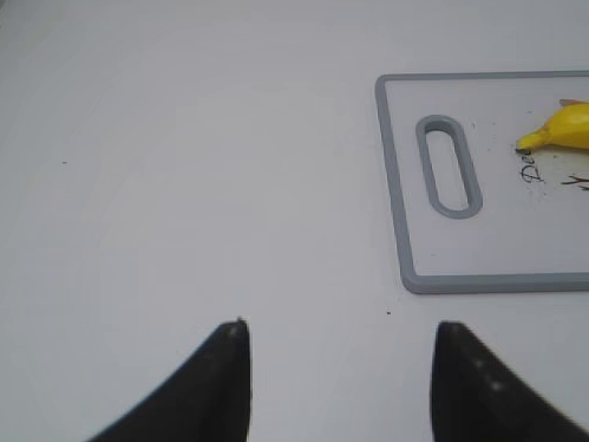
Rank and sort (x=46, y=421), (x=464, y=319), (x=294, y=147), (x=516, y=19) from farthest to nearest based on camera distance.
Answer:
(x=516, y=19) → (x=294, y=147) → (x=464, y=319) → (x=46, y=421)

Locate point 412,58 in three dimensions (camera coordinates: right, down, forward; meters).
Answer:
(0.114, -0.156, 0.551)

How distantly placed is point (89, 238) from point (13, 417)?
130mm

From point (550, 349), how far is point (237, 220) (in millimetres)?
232

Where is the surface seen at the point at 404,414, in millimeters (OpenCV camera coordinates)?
(64, 113, 339)

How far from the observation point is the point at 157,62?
1.840 feet

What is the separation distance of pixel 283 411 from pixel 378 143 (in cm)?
23.6

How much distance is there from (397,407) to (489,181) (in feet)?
0.641

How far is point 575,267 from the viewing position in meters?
0.390

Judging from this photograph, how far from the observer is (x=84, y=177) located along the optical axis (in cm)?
46.8

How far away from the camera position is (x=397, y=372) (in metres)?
0.355

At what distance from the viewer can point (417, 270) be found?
0.393 m

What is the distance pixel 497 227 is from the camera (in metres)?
0.414

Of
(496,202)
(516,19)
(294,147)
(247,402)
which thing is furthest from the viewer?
(516,19)

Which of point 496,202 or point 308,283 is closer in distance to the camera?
point 308,283

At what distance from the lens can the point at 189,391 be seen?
0.090 meters

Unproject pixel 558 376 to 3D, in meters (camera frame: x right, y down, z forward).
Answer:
(0.162, 0.095, 0.349)

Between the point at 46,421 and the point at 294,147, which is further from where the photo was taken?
the point at 294,147

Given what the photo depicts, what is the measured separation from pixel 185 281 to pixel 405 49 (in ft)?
1.050

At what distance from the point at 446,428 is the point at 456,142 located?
1.283ft

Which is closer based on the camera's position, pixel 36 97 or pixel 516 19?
pixel 36 97

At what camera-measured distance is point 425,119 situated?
19.13 inches

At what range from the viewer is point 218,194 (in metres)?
0.452
